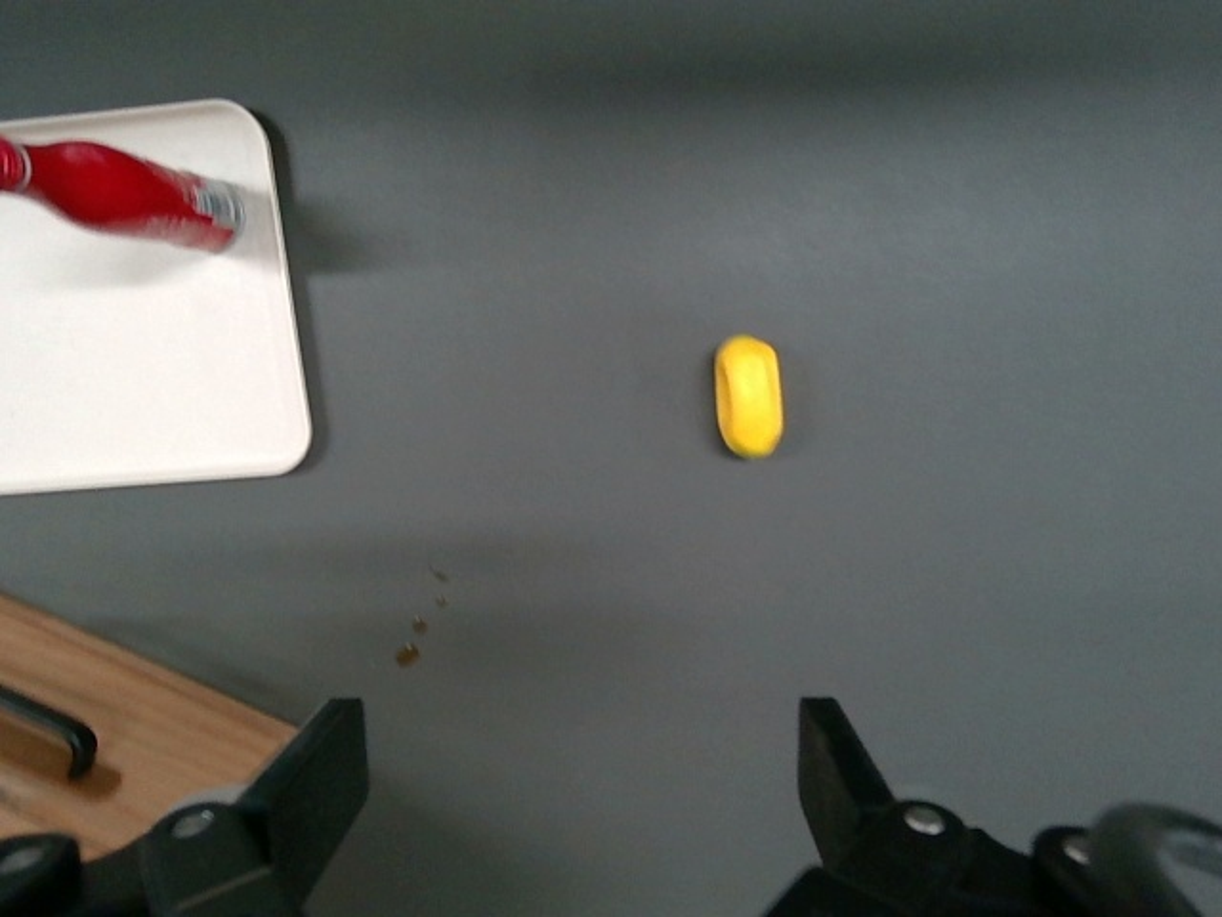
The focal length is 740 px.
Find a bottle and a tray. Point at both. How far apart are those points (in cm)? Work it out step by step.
Bottle: at (125, 191), depth ≈ 41.7 cm
Tray: at (134, 365), depth ≈ 54.9 cm
Difference across the image ≈ 11.7 cm
Depth difference = 54.9 - 41.7 = 13.2 cm
Straight-line distance = sqrt(difference across the image^2 + depth difference^2) = sqrt(11.7^2 + 13.2^2) = 17.6 cm
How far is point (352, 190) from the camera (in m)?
0.520
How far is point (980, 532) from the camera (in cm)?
53.8
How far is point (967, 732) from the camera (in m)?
0.565
